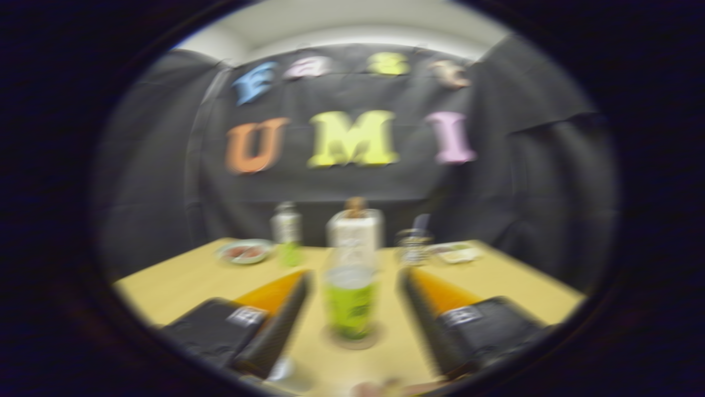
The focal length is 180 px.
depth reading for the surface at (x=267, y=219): 70.9 cm
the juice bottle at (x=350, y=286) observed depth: 16.9 cm
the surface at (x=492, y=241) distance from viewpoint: 67.8 cm
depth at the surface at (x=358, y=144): 70.9 cm
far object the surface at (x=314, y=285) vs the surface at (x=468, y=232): the surface at (x=468, y=232)
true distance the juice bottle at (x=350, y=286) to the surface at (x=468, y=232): 75.5 cm
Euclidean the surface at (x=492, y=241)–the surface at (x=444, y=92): 92.7 cm
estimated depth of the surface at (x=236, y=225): 70.6 cm
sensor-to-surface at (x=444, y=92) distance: 68.9 cm
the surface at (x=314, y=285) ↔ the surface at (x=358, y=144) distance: 61.7 cm
